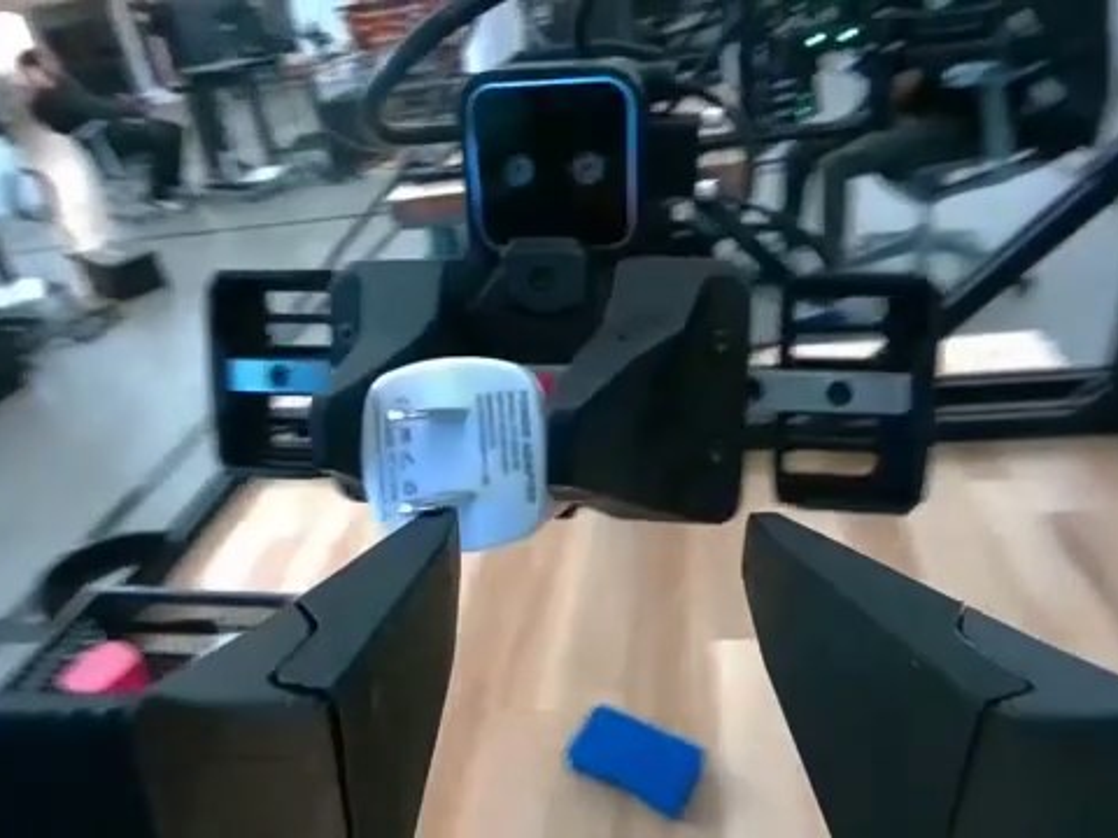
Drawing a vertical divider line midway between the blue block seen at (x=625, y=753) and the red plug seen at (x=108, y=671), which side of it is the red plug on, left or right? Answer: left
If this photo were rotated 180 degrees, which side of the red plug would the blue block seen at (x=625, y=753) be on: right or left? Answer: left
